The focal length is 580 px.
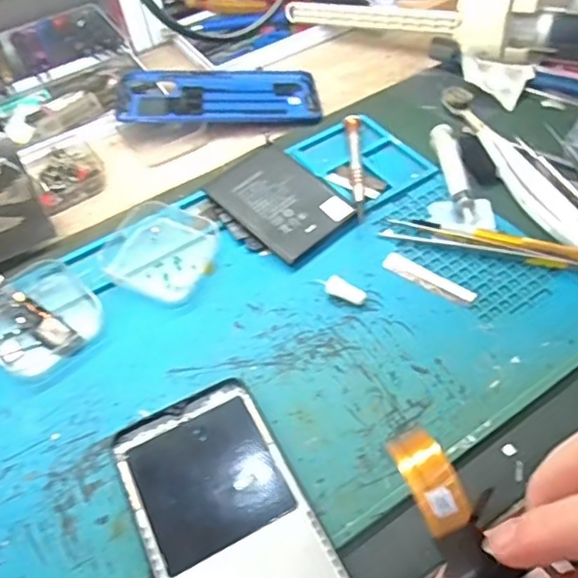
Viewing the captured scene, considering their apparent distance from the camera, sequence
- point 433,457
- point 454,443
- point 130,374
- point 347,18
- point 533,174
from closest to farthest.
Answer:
point 433,457 < point 454,443 < point 130,374 < point 533,174 < point 347,18

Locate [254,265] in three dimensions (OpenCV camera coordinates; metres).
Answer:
(-0.022, -0.015, 0.368)

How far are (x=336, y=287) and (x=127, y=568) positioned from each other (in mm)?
182

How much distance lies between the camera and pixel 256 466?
0.278m

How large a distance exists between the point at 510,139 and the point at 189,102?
248mm

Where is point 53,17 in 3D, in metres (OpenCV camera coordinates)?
(-0.232, -0.268, 0.570)

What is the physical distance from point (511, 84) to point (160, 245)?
0.302 meters

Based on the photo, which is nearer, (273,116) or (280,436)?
(280,436)

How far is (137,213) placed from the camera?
0.376m

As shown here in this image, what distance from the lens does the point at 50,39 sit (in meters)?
0.570

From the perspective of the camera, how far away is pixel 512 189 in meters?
0.391

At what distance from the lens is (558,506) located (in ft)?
0.568

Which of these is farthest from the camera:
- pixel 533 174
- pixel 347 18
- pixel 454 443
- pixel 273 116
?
pixel 347 18

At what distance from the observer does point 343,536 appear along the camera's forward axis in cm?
26.1

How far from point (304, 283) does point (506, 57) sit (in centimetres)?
27.2

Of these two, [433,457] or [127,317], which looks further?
[127,317]

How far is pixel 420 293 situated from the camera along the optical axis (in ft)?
1.130

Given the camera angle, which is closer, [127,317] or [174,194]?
[127,317]

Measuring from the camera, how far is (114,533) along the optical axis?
0.885 ft

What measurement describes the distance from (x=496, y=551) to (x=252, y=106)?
384 millimetres

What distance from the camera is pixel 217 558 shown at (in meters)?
0.256

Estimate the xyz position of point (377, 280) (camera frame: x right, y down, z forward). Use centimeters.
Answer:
(5.4, -0.5, 35.3)

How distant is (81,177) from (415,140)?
0.250m
